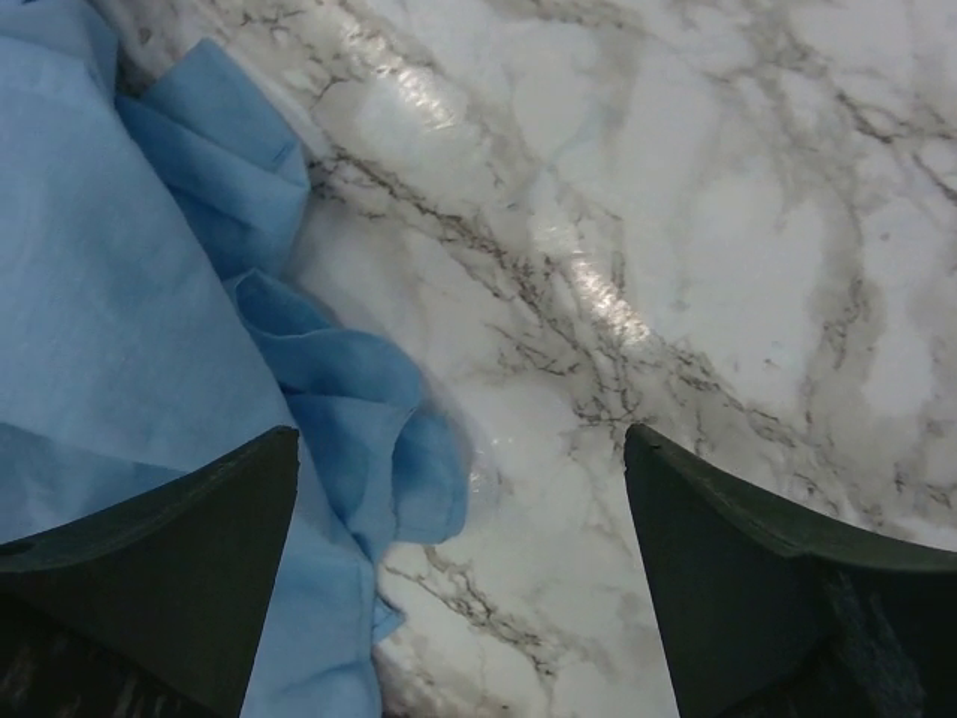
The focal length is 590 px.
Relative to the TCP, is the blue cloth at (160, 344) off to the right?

No

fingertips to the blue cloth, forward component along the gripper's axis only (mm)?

Measured along the approach axis, the fingertips are short of the blue cloth by 37 mm.

